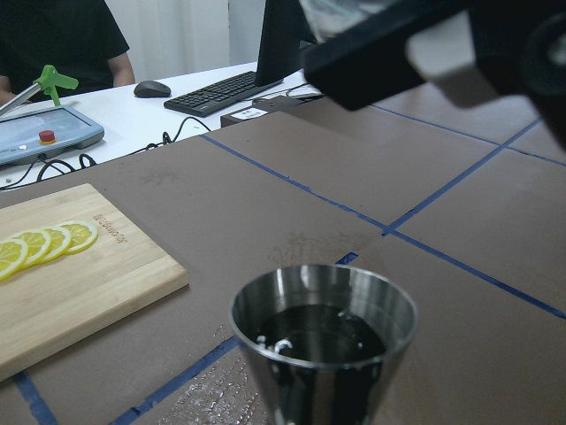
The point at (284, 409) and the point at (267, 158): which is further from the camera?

point at (267, 158)

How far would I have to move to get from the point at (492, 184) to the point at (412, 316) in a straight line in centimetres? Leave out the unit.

59.7

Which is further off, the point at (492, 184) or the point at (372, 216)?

point at (492, 184)

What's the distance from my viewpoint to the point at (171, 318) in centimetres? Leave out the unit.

37.8

